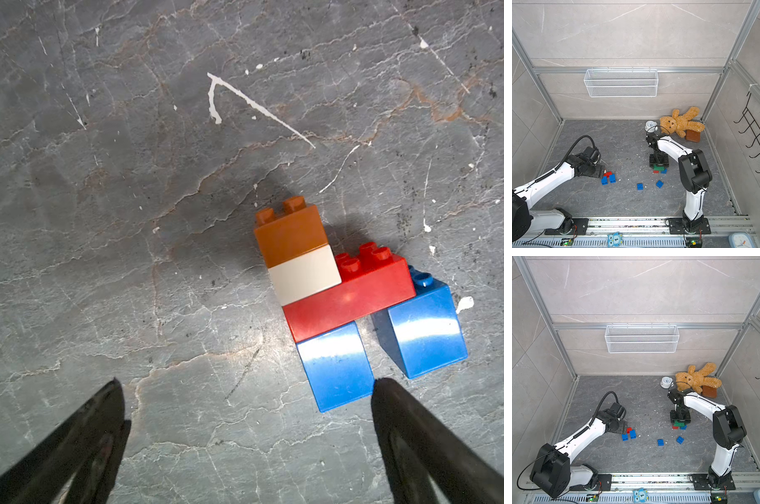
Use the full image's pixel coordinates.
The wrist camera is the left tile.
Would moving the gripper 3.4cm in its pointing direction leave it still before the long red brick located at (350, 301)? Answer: yes
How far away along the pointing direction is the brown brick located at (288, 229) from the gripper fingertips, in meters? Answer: 0.058m
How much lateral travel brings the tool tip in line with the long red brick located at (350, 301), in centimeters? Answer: 4.8cm right
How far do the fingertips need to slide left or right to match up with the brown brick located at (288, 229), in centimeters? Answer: 1.7cm right
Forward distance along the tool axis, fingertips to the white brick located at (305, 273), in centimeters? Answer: 5.2cm
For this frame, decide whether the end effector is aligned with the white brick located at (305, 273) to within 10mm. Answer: no
